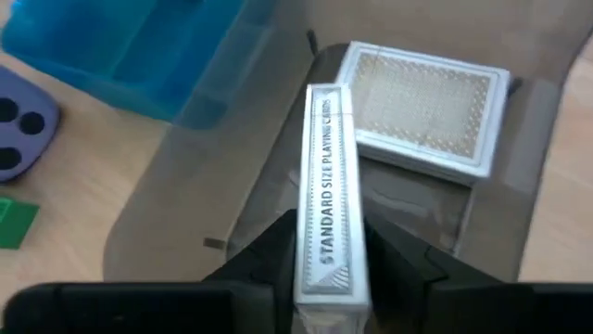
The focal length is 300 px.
From the viewpoint of this photo, the point at (355, 240) is 0.081 m away.
The point at (583, 196) lies at roughly 0.155 m from the camera.
The distance between the lens and the point at (201, 186) is 0.198 m.
Looking through the camera, the point at (399, 116) is about 0.163 m away.
